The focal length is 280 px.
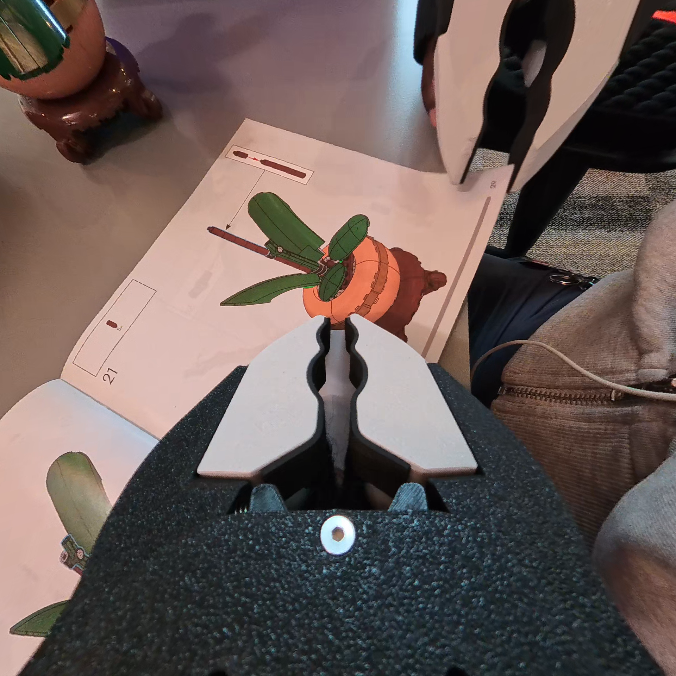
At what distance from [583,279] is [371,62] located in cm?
24.1

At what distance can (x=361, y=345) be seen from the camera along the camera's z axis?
0.10m

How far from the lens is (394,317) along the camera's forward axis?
0.15 metres

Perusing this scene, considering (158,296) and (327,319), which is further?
(158,296)

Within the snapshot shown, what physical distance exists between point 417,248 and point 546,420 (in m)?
0.12

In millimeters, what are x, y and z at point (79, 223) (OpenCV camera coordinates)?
(-167, -74, 183)

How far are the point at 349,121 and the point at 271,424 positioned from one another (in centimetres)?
20.0

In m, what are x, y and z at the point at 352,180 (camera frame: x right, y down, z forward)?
(0.009, -0.096, 0.173)

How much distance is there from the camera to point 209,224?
17.4 centimetres

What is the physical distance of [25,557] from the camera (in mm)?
130

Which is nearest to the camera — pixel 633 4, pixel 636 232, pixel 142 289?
pixel 633 4

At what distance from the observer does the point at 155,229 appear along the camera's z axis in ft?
0.58

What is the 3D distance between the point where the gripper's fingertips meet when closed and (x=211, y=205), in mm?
114

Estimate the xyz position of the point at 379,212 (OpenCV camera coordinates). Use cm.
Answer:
(2.4, -7.3, 16.6)

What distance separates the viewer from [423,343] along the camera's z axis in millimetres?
142

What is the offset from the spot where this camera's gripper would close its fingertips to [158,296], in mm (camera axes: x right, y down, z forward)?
(-104, -15, 19)

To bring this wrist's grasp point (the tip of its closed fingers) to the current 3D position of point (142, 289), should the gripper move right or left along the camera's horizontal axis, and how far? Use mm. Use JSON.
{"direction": "left", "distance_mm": 114}

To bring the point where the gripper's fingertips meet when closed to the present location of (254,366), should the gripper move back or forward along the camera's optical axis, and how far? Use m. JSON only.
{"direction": "back", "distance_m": 0.049}

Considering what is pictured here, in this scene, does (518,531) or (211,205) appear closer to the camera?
(518,531)

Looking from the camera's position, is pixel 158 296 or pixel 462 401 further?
pixel 158 296

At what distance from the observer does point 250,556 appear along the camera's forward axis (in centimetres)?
4.7

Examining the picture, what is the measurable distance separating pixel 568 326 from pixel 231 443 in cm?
20.7

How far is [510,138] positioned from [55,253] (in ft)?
1.13

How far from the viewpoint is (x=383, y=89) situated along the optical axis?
191 millimetres

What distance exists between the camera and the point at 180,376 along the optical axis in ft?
0.49

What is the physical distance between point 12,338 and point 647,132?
18.32 inches

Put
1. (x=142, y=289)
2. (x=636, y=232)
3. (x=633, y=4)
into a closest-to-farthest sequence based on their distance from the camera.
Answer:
(x=633, y=4) → (x=142, y=289) → (x=636, y=232)
